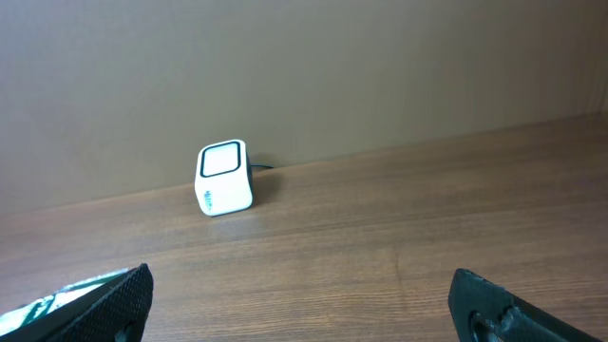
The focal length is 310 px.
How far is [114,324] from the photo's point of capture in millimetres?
77

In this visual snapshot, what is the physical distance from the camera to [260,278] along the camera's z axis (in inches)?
14.37

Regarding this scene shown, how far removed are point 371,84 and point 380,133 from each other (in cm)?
9.9

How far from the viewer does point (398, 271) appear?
0.331 m

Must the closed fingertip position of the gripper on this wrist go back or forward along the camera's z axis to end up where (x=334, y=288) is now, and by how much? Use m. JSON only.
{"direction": "forward", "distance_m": 0.234}

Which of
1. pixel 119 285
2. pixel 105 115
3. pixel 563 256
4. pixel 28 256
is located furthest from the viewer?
pixel 105 115

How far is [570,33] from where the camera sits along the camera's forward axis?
1.704ft

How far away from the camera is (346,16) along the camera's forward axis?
20.47 inches

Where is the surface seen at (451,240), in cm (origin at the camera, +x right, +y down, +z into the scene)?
(17.4, 8.2, 35.5)

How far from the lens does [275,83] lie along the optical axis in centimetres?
57.4

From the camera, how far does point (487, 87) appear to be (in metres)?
0.563

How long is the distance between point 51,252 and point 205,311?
0.376 m

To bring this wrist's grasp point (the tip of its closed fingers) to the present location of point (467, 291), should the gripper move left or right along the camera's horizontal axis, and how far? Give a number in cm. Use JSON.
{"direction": "right", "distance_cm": 4.6}

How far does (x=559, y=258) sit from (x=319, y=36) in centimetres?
45.5

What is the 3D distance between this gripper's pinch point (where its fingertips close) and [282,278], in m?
0.279

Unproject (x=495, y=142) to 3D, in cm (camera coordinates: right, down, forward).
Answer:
(34.7, -4.8, 54.7)

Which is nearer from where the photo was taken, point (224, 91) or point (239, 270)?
point (239, 270)

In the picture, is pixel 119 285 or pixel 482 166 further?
pixel 482 166

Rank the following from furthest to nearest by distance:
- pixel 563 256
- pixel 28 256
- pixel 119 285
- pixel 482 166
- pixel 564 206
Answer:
pixel 28 256
pixel 482 166
pixel 564 206
pixel 563 256
pixel 119 285

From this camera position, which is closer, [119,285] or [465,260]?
[119,285]

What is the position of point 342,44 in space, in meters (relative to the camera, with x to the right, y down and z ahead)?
(0.072, -0.221, 0.539)

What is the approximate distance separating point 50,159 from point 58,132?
7.3 centimetres

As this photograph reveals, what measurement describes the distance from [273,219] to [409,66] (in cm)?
36.3

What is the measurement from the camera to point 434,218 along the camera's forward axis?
1.301 feet

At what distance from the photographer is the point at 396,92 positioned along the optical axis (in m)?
0.573

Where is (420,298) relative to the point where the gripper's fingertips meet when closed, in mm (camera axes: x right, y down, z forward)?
(115, 89, 200)

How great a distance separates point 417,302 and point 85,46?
66.9 centimetres
